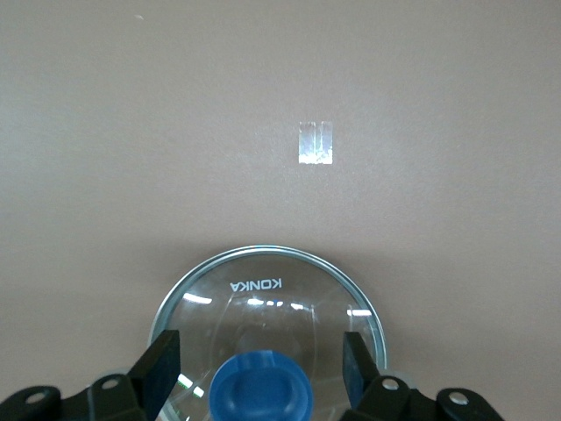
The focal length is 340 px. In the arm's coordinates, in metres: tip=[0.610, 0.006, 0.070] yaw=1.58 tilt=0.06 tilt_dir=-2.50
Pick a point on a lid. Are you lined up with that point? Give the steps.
Lid: pixel (277, 298)
Going straight down, the gripper lands at: (273, 296)
Offset right in the picture: about 0.003 m
Offset up in the picture: about -0.002 m
Picture right, in the arm's axes = (cos(yaw), sin(yaw)) = (cos(1.58), sin(1.58)) = (-0.009, 1.000)
Picture up, in the arm's axes = (-sin(yaw), cos(yaw)) = (-1.000, -0.009)
Move = offset right * picture right + offset up * picture up = 0.003 * (-0.009, 1.000) + (-0.002) * (-1.000, -0.009) = (0.002, 0.003) m
Goal = tip + move = (0.610, 0.006) + (0.002, 0.003) = (0.612, 0.009) m
Length of the move = sqrt(0.002^2 + 0.003^2) = 0.004 m
Lined up (within 0.02 m)? 0.004 < 0.02, so yes
